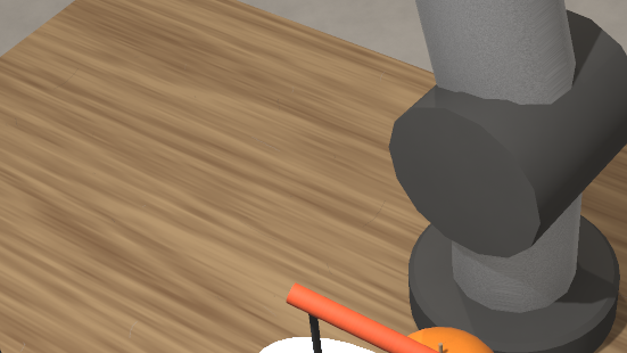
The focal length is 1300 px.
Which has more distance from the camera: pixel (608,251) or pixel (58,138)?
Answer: pixel (58,138)
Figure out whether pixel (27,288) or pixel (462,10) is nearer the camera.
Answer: pixel (462,10)
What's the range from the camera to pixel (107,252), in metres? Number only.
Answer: 0.958
